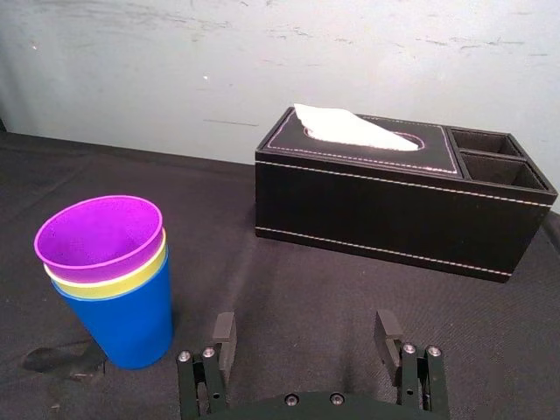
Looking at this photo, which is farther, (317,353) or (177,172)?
(177,172)

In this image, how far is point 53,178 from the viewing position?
1.422 feet

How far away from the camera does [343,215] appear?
0.311m

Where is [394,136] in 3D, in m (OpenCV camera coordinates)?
(0.101, -0.073, 0.315)

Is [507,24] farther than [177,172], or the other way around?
[507,24]

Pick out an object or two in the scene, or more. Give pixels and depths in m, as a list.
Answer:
- yellow-green cup (113, 277): 0.170 m

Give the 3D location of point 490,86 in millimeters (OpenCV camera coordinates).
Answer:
(348, -218, 575)

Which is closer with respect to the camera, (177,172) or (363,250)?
(363,250)

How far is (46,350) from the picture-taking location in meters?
0.240

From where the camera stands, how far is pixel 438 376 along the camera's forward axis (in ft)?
0.461

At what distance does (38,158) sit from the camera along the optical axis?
474 mm

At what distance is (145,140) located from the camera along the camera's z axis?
806 mm

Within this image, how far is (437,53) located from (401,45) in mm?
62

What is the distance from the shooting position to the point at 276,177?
30.5cm

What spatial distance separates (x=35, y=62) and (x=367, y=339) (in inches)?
35.58

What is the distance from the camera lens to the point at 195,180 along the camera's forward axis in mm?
439

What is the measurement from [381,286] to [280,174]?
132 mm

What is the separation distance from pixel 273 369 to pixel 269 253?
120 millimetres
